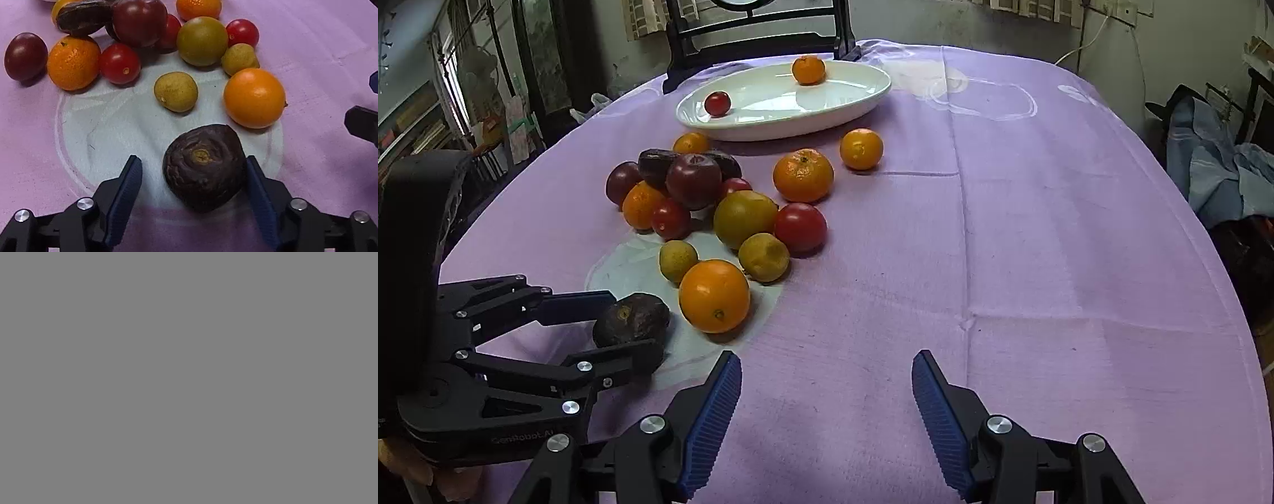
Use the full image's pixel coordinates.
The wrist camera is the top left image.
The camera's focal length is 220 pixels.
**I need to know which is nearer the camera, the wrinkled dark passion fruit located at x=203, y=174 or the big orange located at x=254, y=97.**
The wrinkled dark passion fruit.

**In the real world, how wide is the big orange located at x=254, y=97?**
3.8 cm.

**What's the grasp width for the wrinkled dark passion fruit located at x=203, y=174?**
4.2 cm.

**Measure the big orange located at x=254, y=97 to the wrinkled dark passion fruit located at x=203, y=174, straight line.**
5.2 cm.

